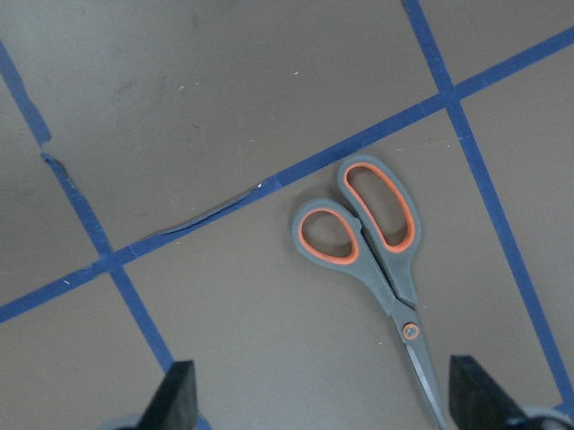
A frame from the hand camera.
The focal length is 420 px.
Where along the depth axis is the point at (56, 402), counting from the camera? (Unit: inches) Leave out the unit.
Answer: 10.9
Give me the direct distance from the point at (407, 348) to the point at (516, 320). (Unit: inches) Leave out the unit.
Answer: 3.1
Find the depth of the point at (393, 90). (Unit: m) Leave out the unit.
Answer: 0.260
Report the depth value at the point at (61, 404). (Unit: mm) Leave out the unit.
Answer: 276
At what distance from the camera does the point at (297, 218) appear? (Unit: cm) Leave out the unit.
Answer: 26.2
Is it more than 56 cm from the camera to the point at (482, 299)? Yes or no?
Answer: no
